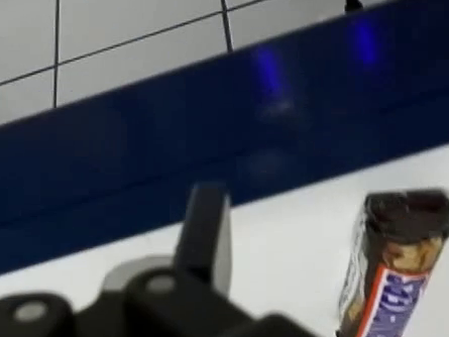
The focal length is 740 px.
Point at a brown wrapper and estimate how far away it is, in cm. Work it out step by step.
Pixel: (393, 267)
Edges: (349, 260), (430, 277)
Span in the image = sqrt((430 - 349)^2 + (277 - 260)^2) = 83 px
Physical span ≈ 3.3 cm
Depth = focal length * physical span / span in the image = 740 * 3.3 / 83 = 29.4 cm
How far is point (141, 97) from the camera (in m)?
0.310
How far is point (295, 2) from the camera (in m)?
0.794
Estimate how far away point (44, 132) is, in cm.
31.4
